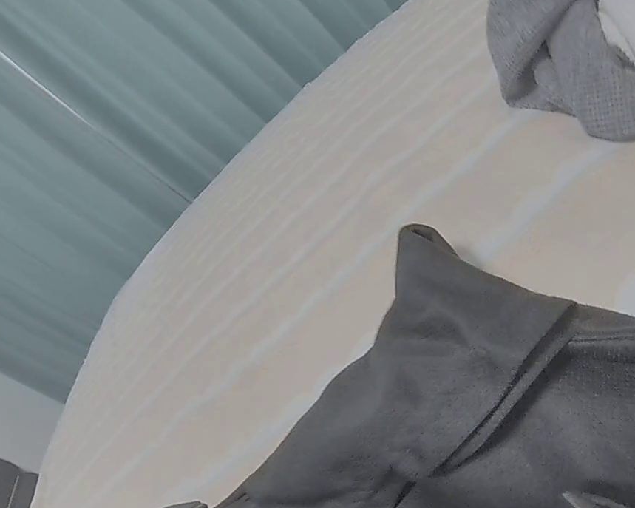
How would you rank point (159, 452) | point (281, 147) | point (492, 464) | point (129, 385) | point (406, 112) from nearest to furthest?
1. point (492, 464)
2. point (159, 452)
3. point (406, 112)
4. point (129, 385)
5. point (281, 147)

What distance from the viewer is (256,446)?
21.0cm

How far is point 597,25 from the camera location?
159mm

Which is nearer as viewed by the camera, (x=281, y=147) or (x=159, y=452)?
(x=159, y=452)

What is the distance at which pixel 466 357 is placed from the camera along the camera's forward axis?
0.110 m

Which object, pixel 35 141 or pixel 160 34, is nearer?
pixel 160 34

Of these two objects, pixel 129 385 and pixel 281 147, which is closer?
pixel 129 385

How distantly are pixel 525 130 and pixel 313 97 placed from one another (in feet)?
2.142

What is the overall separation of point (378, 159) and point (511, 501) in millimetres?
293

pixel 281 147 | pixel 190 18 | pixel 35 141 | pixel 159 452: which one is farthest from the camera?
pixel 35 141

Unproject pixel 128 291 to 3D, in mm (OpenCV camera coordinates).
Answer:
(-579, 101, 1122)

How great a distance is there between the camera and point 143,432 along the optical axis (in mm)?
360

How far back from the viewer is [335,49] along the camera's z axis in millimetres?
1232

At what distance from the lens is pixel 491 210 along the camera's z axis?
0.191 meters

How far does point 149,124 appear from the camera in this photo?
1317mm

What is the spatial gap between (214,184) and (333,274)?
0.871m

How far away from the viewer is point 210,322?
393 millimetres

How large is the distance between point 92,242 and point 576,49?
1.746m

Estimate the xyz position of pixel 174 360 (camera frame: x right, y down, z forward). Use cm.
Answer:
(-16.2, 11.4, 40.9)

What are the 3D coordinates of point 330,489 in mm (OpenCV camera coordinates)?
(3, 96, 139)

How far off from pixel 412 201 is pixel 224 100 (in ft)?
4.009

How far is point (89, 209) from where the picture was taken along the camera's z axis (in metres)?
1.455

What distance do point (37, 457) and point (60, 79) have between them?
1937 mm
